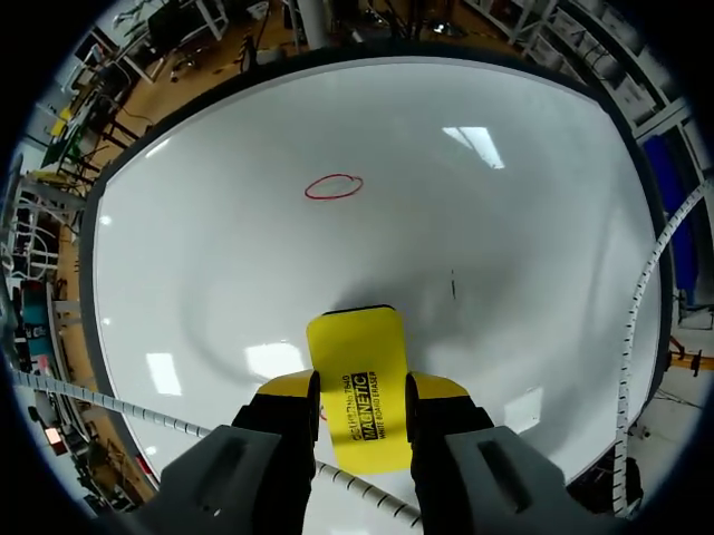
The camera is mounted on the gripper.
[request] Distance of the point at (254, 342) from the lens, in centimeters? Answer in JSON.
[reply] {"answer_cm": 15.5}
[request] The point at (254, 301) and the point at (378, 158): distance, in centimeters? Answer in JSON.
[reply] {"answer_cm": 13.9}
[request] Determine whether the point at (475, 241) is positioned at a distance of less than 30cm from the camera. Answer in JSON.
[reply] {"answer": true}
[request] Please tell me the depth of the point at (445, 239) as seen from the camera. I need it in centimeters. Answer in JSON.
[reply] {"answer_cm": 15.5}
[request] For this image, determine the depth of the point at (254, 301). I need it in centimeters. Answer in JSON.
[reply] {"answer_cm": 15.7}
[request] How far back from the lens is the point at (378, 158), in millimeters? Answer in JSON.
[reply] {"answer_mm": 161}
